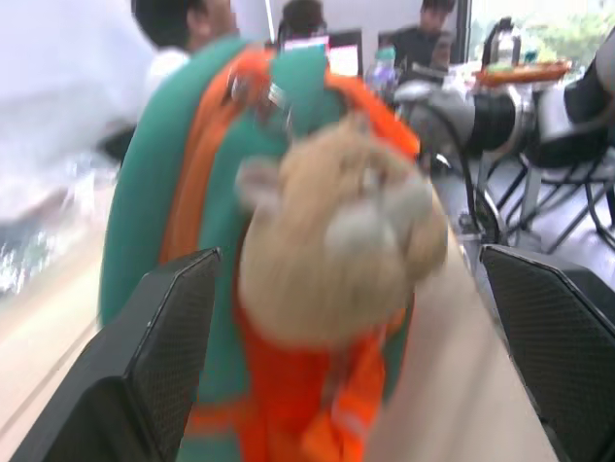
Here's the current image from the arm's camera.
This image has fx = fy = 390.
Query: Which sits closer to the camera, the point at (173, 411) or the point at (44, 202), in this frame?
Result: the point at (173, 411)
Query: From the camera's point of view, is the point at (582, 433) or the point at (25, 283) farther away?
Result: the point at (25, 283)
Query: The point at (33, 342) nearer to the lens than the point at (156, 286)?
Result: no
